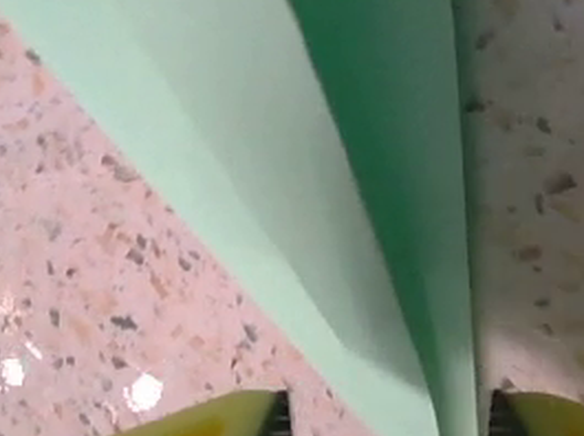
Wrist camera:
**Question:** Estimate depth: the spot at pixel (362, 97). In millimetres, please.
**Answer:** Around 94 mm.

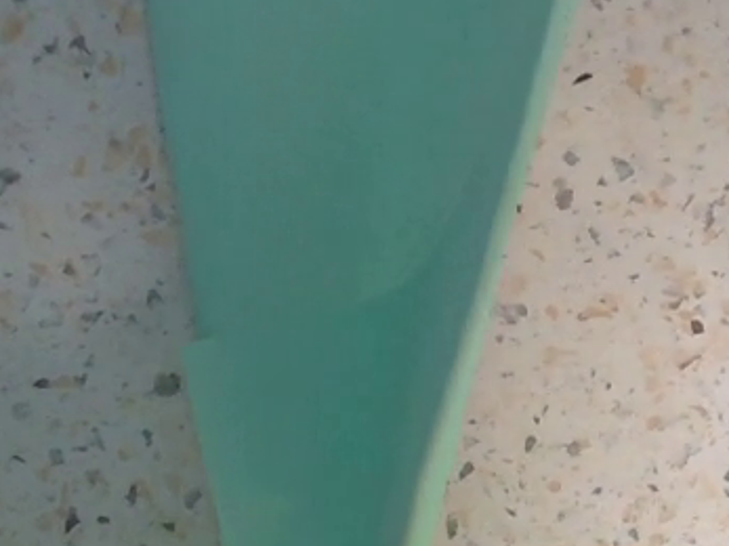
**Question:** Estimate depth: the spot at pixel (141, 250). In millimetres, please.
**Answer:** Around 115 mm.

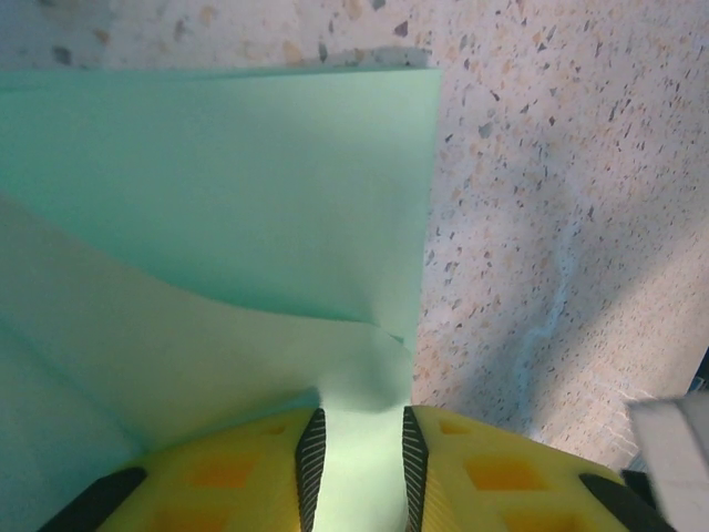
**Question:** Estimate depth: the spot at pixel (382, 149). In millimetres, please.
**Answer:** Around 79 mm.

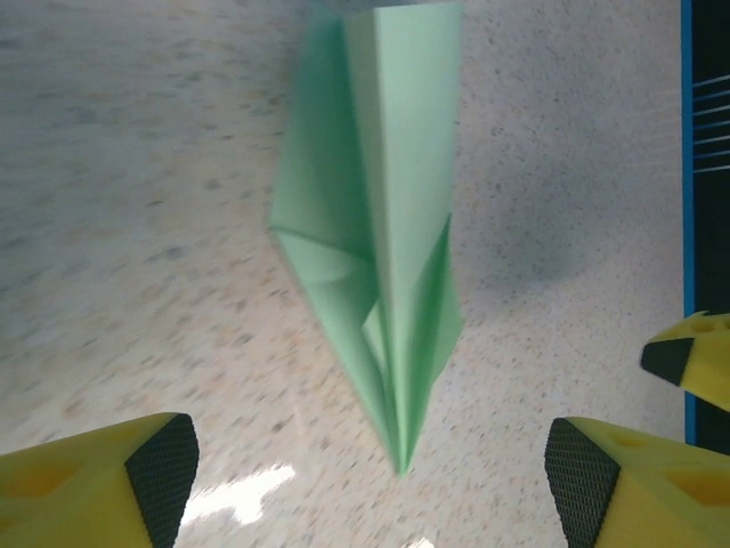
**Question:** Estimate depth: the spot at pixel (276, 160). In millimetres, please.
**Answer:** Around 165 mm.

